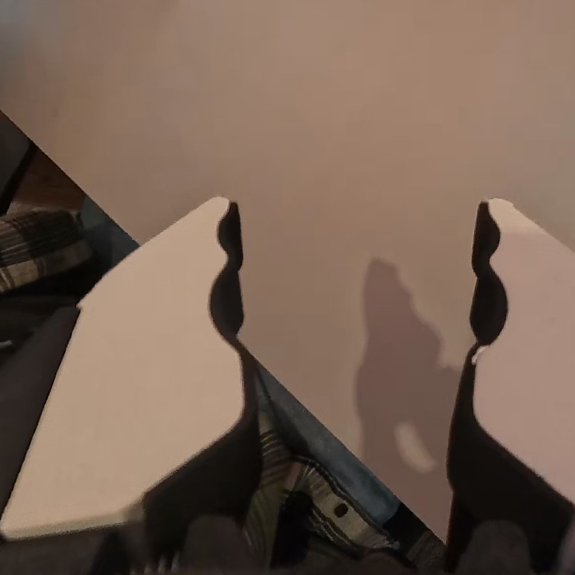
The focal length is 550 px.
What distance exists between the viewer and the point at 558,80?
249 mm

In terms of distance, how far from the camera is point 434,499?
0.279 metres

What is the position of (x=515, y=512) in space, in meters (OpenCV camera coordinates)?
(0.029, 0.028, 0.067)

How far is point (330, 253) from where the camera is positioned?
1.050ft

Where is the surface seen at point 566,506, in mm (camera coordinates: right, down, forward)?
(32, 25, 61)

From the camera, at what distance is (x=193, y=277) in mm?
101

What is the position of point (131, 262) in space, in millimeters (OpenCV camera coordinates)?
(-28, -5, 106)

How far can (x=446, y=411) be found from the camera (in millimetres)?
277

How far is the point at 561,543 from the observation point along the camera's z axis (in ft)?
0.205

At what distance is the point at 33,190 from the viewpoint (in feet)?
3.360

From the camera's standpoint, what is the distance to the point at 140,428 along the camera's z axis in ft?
0.248

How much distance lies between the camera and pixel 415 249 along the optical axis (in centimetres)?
28.9
